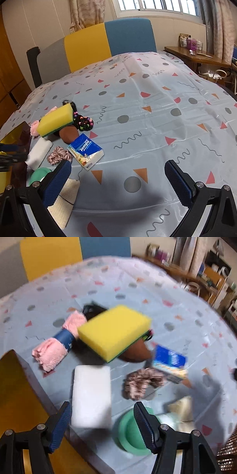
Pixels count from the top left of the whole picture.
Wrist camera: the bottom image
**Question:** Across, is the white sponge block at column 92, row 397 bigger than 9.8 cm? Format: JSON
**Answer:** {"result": false}

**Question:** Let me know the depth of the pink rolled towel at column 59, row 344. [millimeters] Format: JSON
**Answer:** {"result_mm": 182}

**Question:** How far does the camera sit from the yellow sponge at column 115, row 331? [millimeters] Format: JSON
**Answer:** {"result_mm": 155}

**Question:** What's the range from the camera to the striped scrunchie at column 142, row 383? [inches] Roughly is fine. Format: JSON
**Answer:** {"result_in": 7}

